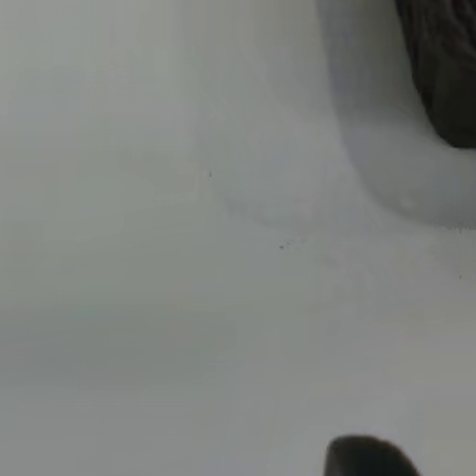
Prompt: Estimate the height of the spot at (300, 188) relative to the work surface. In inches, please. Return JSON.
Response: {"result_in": 0.0}

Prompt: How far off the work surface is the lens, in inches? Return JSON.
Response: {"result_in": 16.7}

